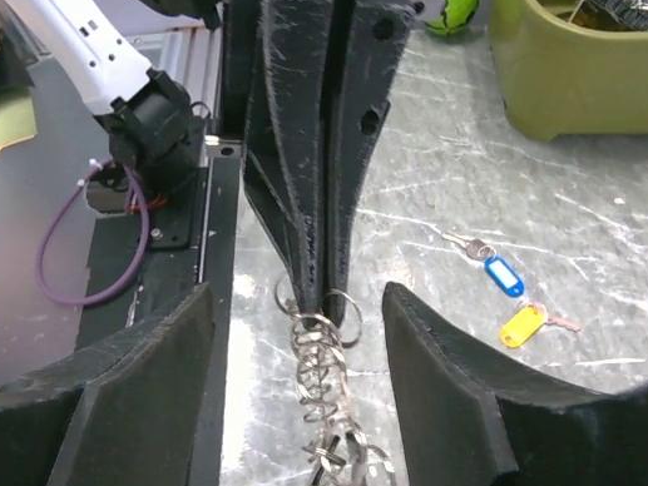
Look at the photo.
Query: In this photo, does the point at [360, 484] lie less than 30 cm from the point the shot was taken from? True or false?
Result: true
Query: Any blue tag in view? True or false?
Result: true
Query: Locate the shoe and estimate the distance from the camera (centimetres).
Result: not in the image
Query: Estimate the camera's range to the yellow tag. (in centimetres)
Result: 48.2
